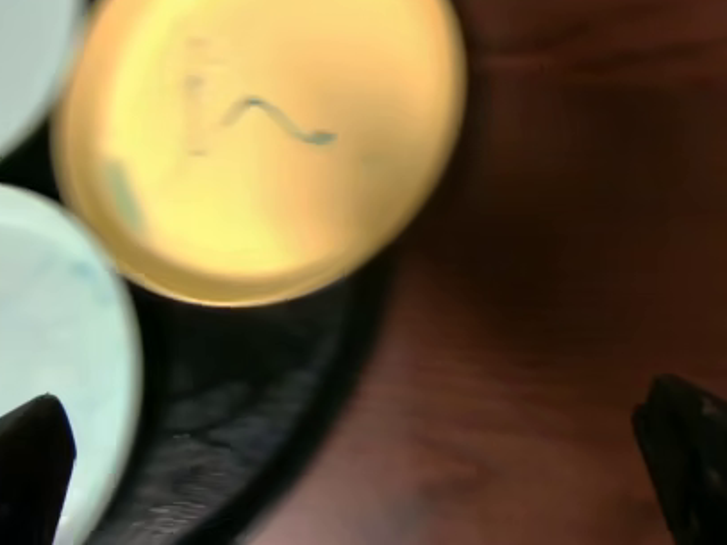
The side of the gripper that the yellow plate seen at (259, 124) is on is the left.
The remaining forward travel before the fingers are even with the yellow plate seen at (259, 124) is 18.1 centimeters.
